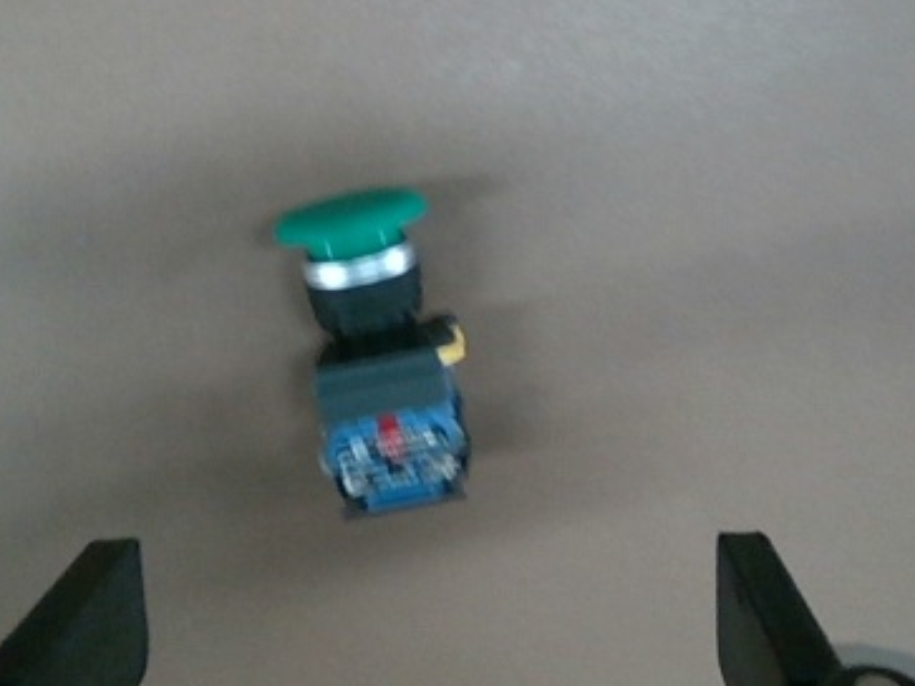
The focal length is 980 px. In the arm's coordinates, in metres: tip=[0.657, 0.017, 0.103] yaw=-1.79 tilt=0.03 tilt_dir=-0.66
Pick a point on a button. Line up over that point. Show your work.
Button: at (369, 344)
Going straight down, the gripper lands at: (444, 407)
Offset right in the image ≈ -0.020 m
Offset up in the image ≈ 0.015 m
Image right, in the arm's axes = (cos(yaw), sin(yaw)) = (cos(-1.79), sin(-1.79)) = (-0.217, -0.976)
Image up, in the arm's axes = (-sin(yaw), cos(yaw)) = (0.976, -0.217)
Move = offset right · image right + offset up · image up = -0.020 · (-0.217, -0.976) + 0.015 · (0.976, -0.217) = (0.019, 0.016) m
Goal = tip + move = (0.657, 0.017) + (0.019, 0.016) = (0.676, 0.033) m
Distance to move = √(0.019² + 0.016²) = 0.025 m
Lined up to begin with (within 0.02 m)? 0.025 ≥ 0.02, so no
